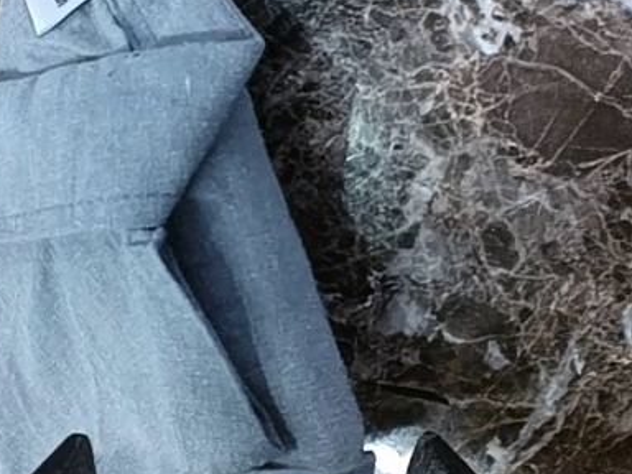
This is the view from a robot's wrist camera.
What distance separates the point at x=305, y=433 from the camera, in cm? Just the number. 11.0
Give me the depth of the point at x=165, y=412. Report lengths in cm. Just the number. 11.9
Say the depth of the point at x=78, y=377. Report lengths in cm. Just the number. 14.8
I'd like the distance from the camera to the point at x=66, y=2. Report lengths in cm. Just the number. 14.1
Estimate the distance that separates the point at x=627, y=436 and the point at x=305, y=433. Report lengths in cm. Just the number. 7.1
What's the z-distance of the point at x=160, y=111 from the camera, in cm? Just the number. 11.7
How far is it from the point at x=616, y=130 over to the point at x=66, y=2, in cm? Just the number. 14.7
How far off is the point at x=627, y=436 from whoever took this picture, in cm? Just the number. 10.7
